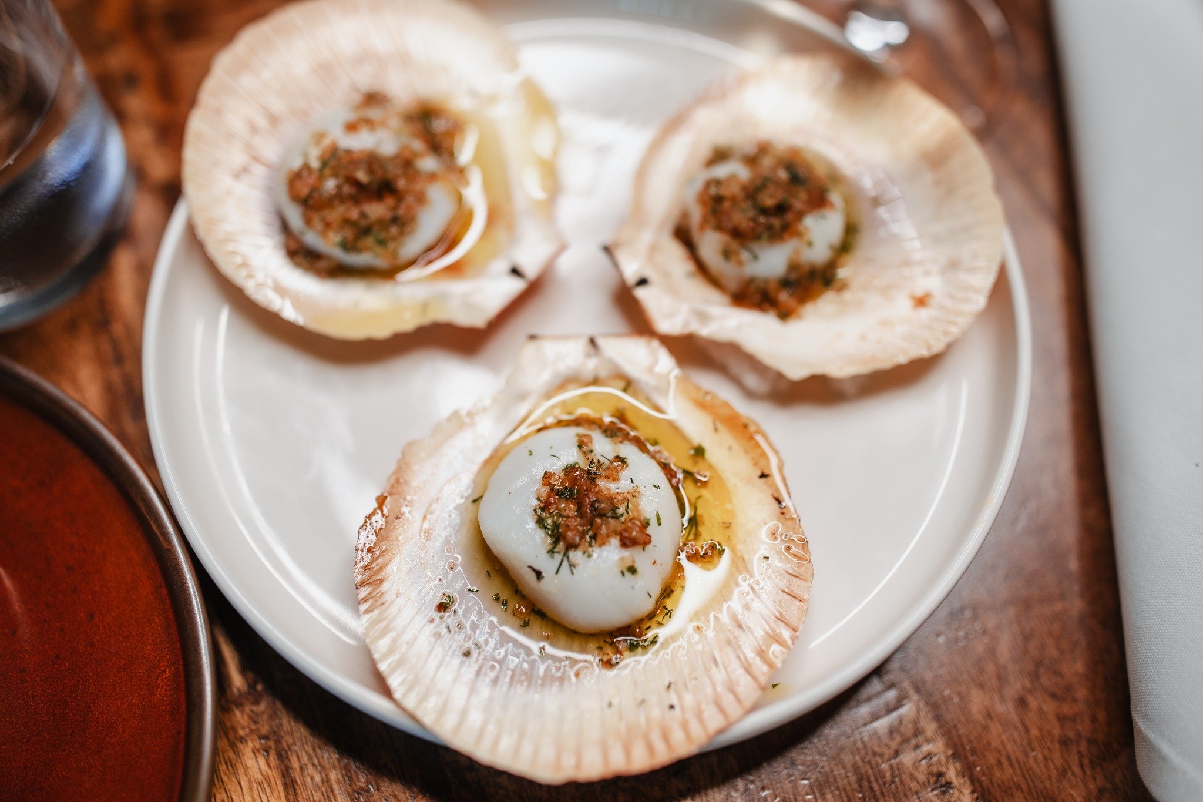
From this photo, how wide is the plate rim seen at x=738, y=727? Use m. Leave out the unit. 0.167
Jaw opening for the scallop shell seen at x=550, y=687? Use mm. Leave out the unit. 94
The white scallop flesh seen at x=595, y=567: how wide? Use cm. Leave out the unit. 3.9
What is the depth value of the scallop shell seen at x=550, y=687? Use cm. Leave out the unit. 21.3
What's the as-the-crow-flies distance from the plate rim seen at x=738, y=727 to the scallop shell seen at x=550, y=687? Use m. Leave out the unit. 0.038
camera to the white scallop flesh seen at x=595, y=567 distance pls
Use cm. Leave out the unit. 21.6
